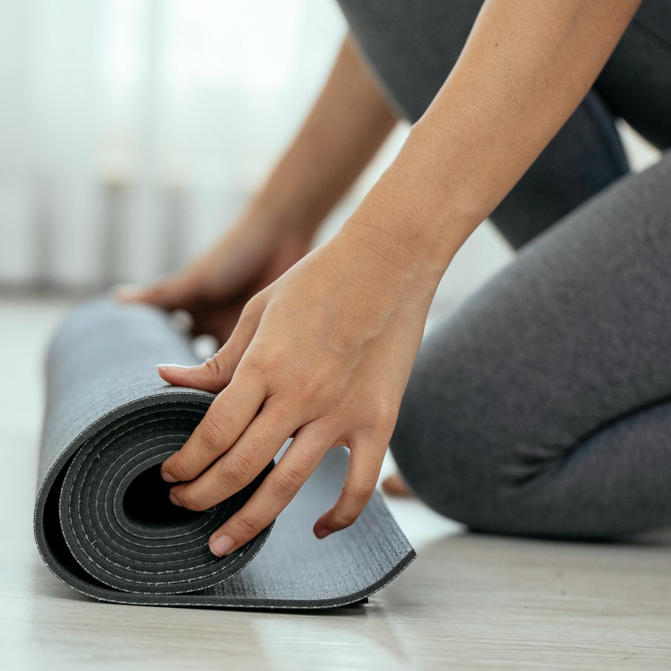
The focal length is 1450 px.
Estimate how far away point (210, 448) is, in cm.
69.6
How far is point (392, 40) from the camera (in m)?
1.030
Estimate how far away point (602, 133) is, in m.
1.055
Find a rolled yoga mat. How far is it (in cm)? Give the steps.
Pixel: (132, 496)
Endpoints: (47, 396), (343, 604)
Size in the image = √((343 - 47)² + (604 - 396)²) = 362 px
Real size ≈ 18.0 cm
Depth = focal length · real size / size in the image = 1450 · 18.0 / 362 = 72.1 cm
